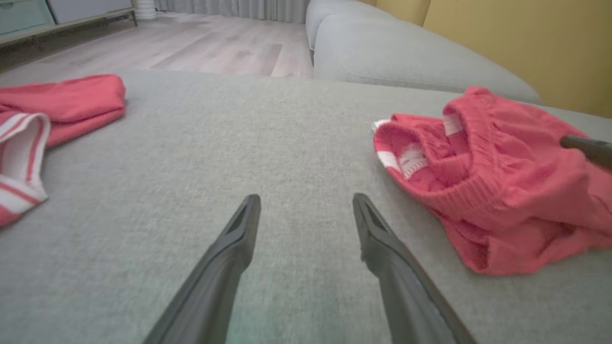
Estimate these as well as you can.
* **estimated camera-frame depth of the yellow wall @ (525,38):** 68.7 cm
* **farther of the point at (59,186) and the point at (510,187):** the point at (59,186)
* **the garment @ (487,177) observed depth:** 12.0 cm
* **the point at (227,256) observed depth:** 7.2 cm
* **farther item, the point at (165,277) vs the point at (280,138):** the point at (280,138)
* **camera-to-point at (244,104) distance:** 25.7 cm
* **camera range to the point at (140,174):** 16.6 cm
